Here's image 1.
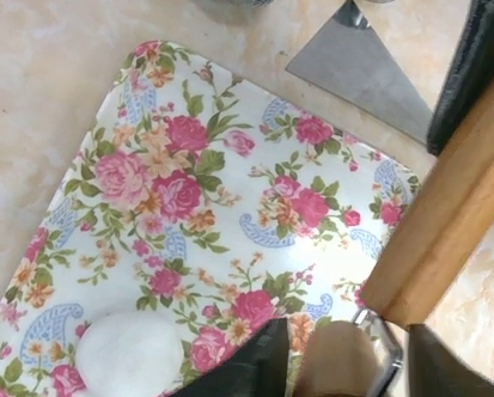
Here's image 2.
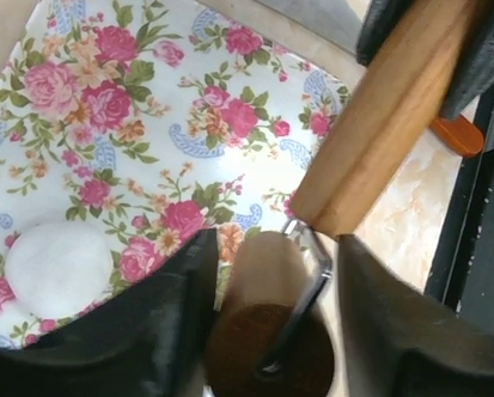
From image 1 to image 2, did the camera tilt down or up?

Down.

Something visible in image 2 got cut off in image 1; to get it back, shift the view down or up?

Down.

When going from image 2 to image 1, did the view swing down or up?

Up.

